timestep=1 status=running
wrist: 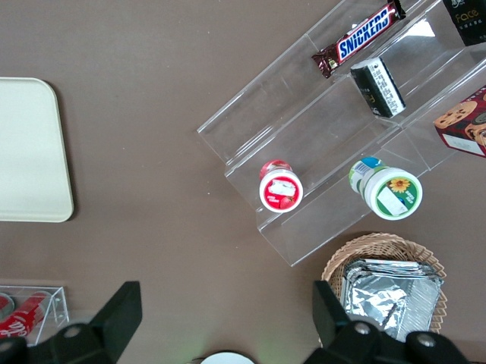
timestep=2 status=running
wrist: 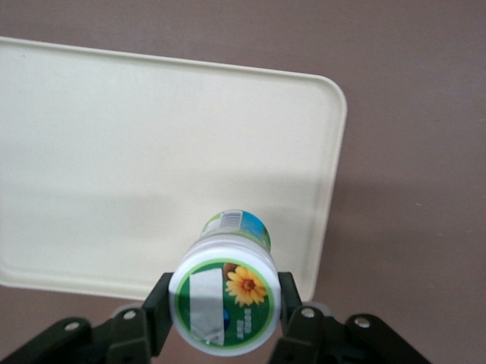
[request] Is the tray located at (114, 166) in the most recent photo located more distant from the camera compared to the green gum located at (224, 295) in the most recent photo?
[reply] Yep.
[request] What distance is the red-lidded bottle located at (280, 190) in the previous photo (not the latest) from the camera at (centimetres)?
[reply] 37 cm.
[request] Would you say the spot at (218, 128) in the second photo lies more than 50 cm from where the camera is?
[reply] Nope.
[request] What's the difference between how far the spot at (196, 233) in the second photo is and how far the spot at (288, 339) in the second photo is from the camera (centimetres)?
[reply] 25 cm.
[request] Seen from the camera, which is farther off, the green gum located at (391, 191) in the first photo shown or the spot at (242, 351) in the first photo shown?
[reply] The spot at (242, 351) in the first photo shown.
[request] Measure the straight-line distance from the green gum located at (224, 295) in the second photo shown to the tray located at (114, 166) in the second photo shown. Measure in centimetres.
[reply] 24 cm.
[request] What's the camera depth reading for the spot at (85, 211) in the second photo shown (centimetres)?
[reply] 33 cm.
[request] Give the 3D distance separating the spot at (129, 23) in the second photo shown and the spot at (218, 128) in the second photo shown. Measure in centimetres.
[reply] 13 cm.
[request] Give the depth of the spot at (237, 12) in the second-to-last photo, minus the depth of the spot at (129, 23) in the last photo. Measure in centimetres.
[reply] 18 cm.
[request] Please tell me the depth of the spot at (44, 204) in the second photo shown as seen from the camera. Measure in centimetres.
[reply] 33 cm.
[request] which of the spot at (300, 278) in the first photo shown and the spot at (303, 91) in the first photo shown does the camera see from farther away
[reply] The spot at (300, 278) in the first photo shown.
